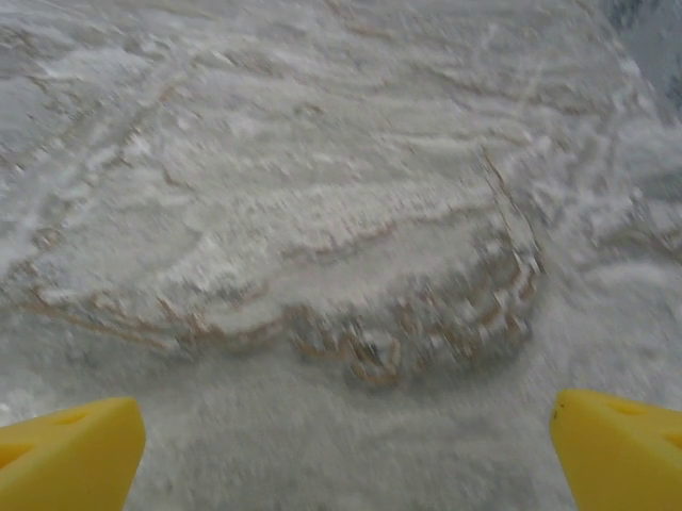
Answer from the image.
Query: For this image, determine the depth of the point at <81, 52>.
Result: Approx. 23.1 cm.
Query: Which has the lower depth value, the point at <326, 101> or the point at <10, 213>?
Result: The point at <10, 213>.
Query: How far is the point at <507, 32> from where the picture was taken?
Result: Approx. 29.6 cm.
Query: If I drew a straight line from the point at <468, 432> to the point at <10, 213>, how long would it be?
Result: Approx. 20.0 cm.
Query: distance from camera to the point at <107, 325>?
Result: Approx. 15.1 cm.
